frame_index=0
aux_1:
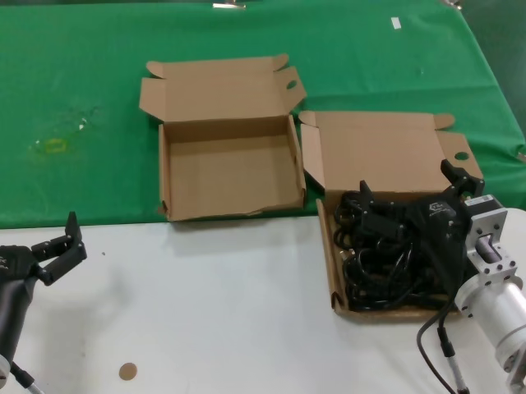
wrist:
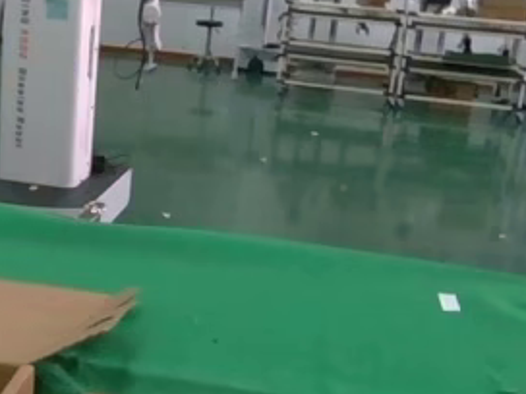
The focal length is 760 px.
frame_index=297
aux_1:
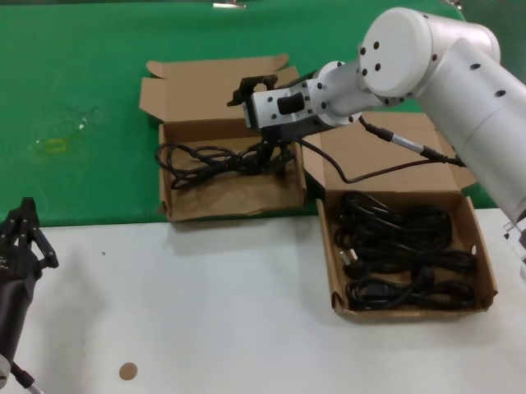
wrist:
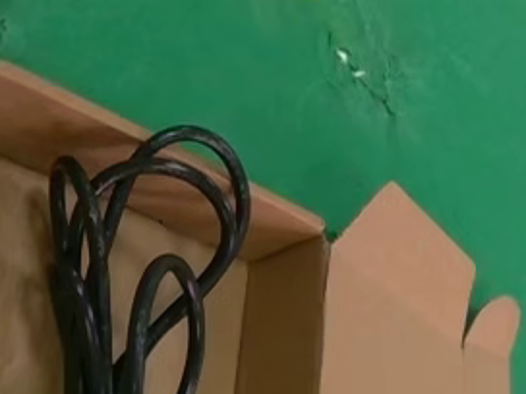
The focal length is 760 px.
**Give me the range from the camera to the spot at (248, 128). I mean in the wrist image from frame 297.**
1.4 ft

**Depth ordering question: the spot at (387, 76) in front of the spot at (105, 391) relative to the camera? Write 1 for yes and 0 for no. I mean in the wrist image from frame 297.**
0

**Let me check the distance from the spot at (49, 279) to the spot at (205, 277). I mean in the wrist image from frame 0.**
0.5 ft

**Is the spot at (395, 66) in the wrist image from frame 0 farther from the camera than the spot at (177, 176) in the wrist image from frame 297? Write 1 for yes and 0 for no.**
1

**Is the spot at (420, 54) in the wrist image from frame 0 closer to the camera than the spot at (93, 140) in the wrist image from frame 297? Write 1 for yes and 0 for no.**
0

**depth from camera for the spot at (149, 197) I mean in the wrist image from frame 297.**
1.1 ft

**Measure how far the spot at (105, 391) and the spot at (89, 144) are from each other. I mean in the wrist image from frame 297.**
0.3 ft

